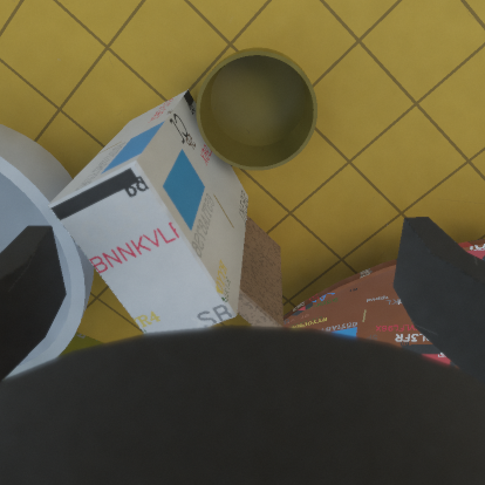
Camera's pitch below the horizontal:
59 deg
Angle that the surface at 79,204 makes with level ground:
0 deg
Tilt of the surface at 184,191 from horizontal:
90 deg
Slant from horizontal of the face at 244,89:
0 deg
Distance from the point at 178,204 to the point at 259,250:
7 cm
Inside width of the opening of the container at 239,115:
4 cm
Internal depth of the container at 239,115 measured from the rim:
2 cm
